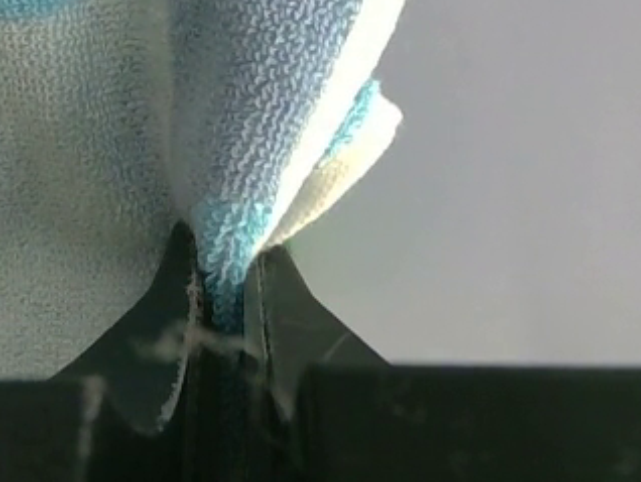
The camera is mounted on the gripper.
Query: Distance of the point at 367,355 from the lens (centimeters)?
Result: 8.9 centimeters
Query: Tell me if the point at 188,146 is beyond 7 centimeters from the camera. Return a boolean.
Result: true
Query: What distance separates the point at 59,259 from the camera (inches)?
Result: 6.0 inches
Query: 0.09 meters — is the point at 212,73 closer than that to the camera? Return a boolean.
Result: false
